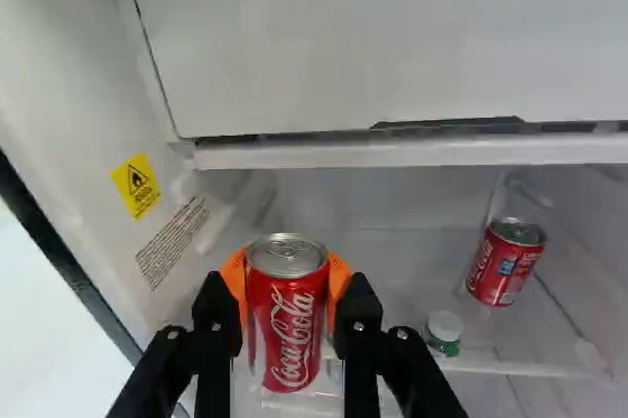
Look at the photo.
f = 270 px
The camera depth at the white cap is 35 cm.
The width across the white cap works out to 4 cm.
